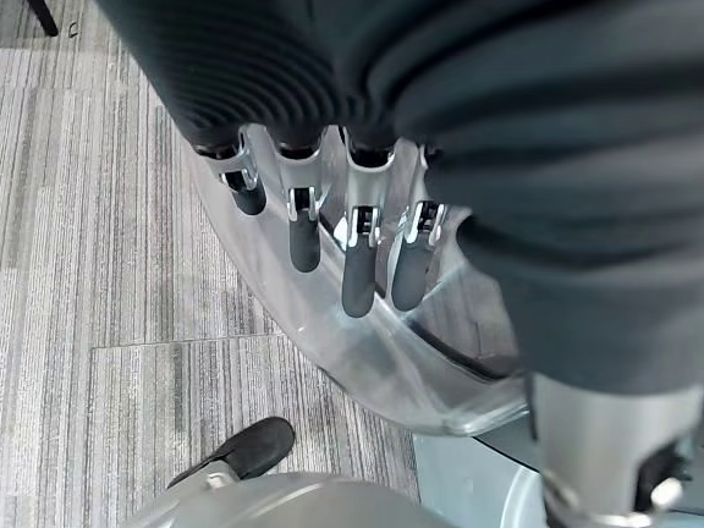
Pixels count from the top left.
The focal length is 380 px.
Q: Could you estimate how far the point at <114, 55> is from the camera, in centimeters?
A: 70.0 cm.
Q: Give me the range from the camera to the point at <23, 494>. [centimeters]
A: 45.5 cm.
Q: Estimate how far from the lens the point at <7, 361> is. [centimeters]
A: 50.2 cm.
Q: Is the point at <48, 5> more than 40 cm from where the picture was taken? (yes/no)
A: Yes.
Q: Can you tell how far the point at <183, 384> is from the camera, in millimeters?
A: 545 mm.
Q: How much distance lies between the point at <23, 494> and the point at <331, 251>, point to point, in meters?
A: 0.563 m.
